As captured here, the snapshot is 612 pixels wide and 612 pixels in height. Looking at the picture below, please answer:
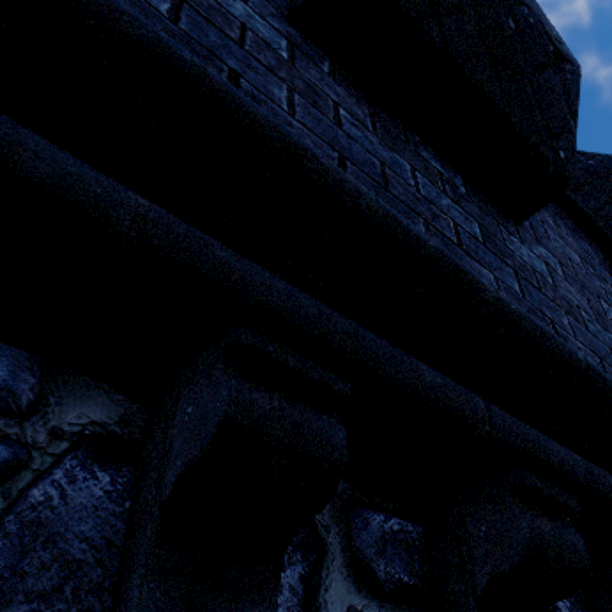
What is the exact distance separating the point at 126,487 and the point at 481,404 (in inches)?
38.4

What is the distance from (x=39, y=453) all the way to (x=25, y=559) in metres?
0.21

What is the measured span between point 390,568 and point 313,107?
1386 millimetres

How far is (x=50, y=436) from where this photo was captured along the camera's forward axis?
3.78 feet

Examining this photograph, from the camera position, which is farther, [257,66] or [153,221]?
[257,66]

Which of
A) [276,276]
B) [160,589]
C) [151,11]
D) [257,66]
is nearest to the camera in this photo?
[160,589]

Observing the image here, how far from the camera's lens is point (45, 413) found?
1173 mm

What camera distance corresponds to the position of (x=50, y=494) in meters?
1.08

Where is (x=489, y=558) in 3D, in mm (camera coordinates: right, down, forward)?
(524, 728, 1557)

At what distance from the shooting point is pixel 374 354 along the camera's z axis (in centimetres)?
136

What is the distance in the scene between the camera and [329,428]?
119 cm

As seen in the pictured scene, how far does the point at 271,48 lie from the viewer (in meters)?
1.80

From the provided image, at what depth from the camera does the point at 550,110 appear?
99.8 inches

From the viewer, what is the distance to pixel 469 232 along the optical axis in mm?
2133

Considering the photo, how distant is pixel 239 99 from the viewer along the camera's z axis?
132 cm

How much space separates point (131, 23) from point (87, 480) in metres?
0.93

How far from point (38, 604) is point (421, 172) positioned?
5.89 ft

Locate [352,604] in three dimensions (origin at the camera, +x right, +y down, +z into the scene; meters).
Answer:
(0.12, 0.79, 1.42)

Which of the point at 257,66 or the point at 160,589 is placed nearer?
the point at 160,589

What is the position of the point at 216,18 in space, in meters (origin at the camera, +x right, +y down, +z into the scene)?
(-0.25, -0.77, 1.65)

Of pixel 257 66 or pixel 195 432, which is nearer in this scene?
pixel 195 432

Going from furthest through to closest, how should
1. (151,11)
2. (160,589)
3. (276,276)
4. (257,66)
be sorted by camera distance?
(257,66), (151,11), (276,276), (160,589)

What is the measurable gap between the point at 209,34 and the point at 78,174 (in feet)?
2.37
